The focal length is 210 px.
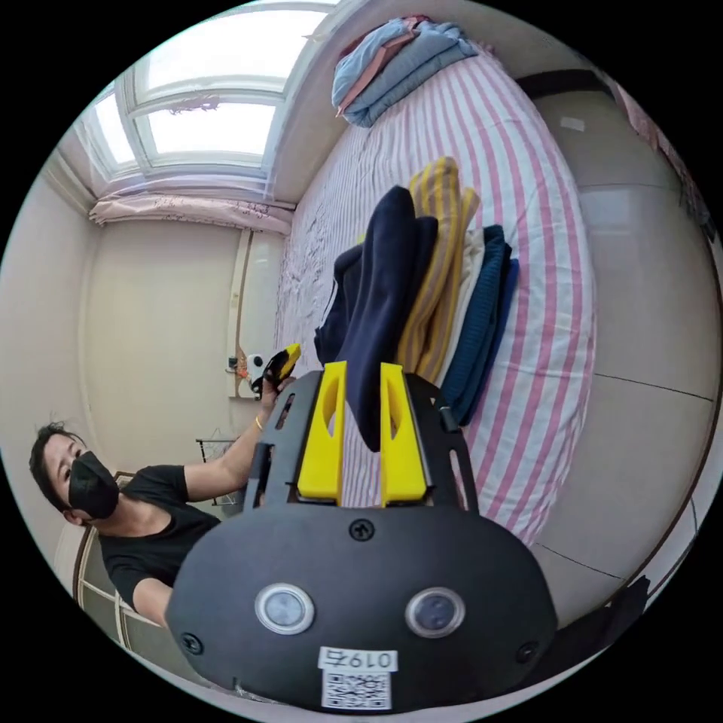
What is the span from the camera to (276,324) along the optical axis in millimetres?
2369

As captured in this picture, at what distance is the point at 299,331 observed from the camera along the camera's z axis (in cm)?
144.8

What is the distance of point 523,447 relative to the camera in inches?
8.32

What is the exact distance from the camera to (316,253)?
112.0 cm

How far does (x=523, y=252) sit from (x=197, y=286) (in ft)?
9.656

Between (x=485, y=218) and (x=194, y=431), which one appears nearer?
(x=485, y=218)

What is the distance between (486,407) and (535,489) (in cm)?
13.3

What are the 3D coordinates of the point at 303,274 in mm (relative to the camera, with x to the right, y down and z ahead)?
(-441, -669, 1423)

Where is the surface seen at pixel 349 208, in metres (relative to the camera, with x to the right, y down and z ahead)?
(-0.060, -0.657, 0.736)

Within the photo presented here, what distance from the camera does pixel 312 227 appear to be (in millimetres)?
1269

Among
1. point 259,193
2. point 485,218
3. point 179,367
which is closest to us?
point 485,218

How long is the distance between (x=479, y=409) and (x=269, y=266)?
2748 millimetres

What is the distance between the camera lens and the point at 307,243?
1352mm

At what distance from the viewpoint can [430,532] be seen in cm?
4.3

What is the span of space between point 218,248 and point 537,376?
10.074ft

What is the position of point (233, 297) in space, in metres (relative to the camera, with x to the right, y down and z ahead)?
(-1.561, -0.821, 2.185)

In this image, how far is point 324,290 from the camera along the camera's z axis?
0.970 m

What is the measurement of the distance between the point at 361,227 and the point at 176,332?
2573mm

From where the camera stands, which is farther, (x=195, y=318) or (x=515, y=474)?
(x=195, y=318)

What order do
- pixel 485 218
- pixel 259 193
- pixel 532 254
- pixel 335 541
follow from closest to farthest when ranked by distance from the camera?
pixel 335 541
pixel 532 254
pixel 485 218
pixel 259 193

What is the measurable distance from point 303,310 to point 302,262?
0.437 metres

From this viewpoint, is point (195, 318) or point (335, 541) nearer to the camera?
point (335, 541)

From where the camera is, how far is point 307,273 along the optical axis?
1311mm
